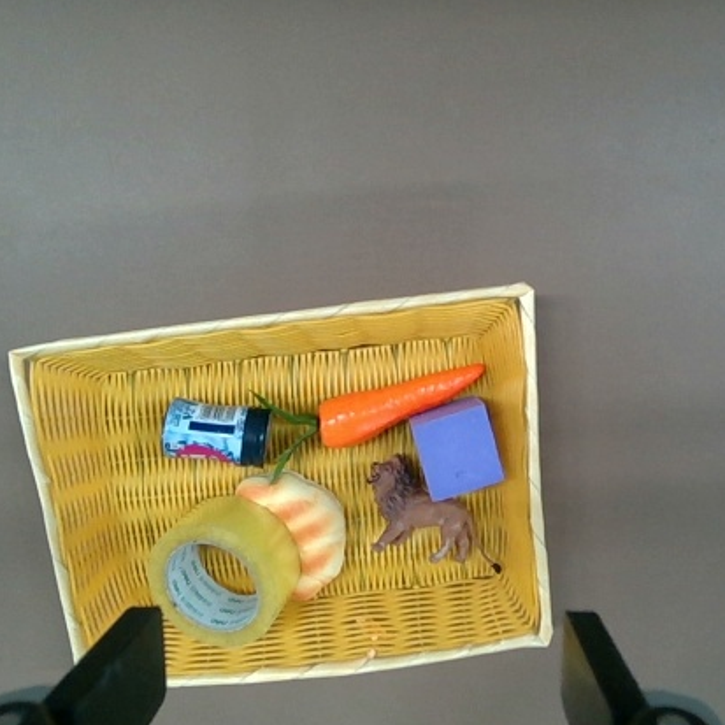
Operator: A curtain drawn across the picture starting from the left side would cover which first, the brown lion figurine or the tape?
Robot: the tape
Operator: When the wrist drifts right in the image from above the tape, is it going toward or away from the brown lion figurine?
Robot: toward
